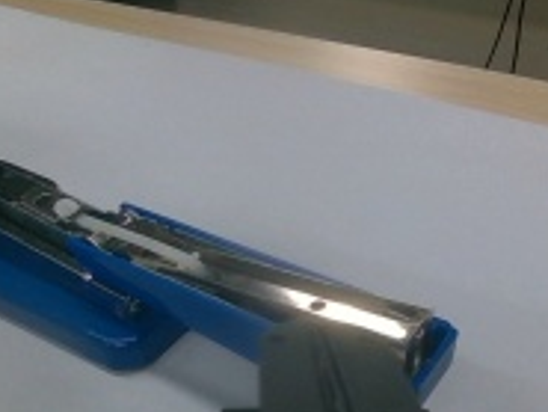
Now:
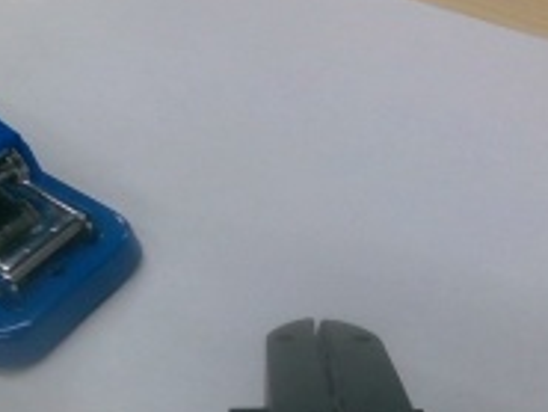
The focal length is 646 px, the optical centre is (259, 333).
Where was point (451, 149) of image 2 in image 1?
[485, 214]
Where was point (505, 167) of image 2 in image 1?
[531, 226]
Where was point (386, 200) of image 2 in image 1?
[429, 253]
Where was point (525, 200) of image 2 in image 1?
out of view
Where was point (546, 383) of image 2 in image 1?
out of view
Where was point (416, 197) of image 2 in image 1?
[454, 250]
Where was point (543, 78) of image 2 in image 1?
out of view
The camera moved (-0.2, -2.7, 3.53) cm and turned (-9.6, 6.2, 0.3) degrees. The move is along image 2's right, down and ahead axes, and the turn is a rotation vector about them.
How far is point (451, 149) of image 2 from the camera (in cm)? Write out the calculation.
In image 1: (485, 214)
Lens distortion: small
Corrected for the turn = (485, 214) rotated by (9.6, -6.2, -0.3) degrees = (416, 102)
Shift in y = 102 − 149 = -47 px
Pixels from centre = 102 − 333 = -231 px
Depth = (focal length × move down − pixels from centre × move ahead) / shift = (646 × (-2.7) − (-231) × 3.53) / (-47) = (-1744.2 − (-815.43)) / (-47) = -928.77 / (-47) = 19.8 cm
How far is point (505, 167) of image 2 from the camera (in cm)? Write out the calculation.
In image 1: (531, 226)
Lens distortion: small
Corrected for the turn = (531, 226) rotated by (9.6, -6.2, -0.3) degrees = (461, 116)
Shift in y = 116 − 167 = -51 px
Pixels from centre = 116 − 333 = -217 px
Depth = (focal length × move down − pixels from centre × move ahead) / shift = (646 × (-2.7) − (-217) × 3.53) / (-51) = (-1744.2 − (-766.01)) / (-51) = -978.19 / (-51) = 19.2 cm
